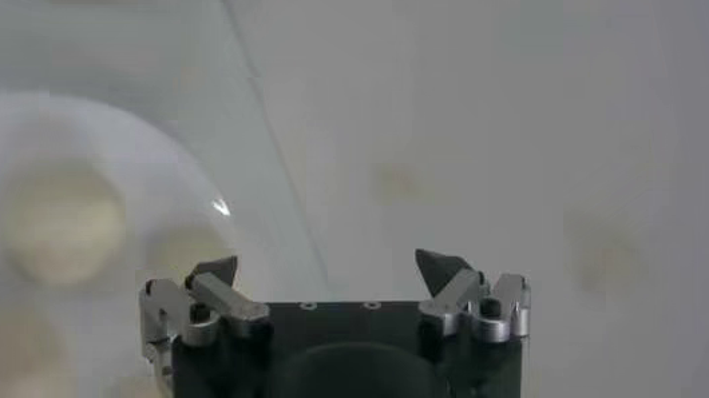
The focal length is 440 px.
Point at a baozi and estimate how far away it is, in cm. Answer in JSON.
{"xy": [59, 226], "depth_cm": 30.1}
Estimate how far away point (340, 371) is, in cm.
12.6
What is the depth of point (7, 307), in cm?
25.5
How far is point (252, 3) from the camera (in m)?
0.637
